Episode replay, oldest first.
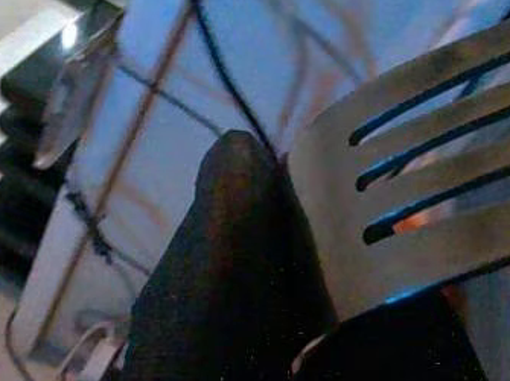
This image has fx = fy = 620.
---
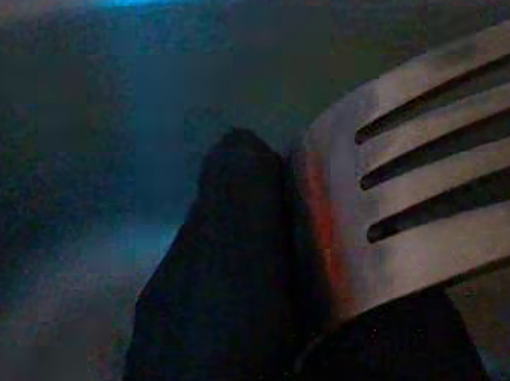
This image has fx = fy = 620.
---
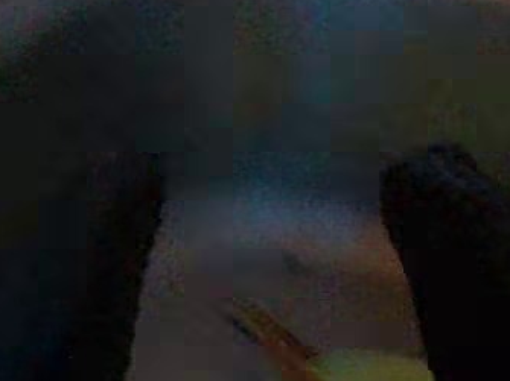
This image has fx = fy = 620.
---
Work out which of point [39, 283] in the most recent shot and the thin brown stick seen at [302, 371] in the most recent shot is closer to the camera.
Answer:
point [39, 283] in the most recent shot
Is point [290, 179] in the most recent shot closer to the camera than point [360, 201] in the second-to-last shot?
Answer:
No
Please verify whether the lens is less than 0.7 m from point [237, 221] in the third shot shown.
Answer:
Yes
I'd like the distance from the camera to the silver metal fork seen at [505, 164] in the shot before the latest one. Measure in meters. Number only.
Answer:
0.066
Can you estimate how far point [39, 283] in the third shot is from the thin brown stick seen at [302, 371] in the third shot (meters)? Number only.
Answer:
0.263
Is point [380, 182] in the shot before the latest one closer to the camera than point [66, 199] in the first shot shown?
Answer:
Yes
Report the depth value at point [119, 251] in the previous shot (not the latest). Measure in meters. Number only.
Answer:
0.342
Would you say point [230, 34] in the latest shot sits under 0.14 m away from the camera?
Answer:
No
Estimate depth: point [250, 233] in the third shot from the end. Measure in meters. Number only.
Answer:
0.067
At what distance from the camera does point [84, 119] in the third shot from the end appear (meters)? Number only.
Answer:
0.493
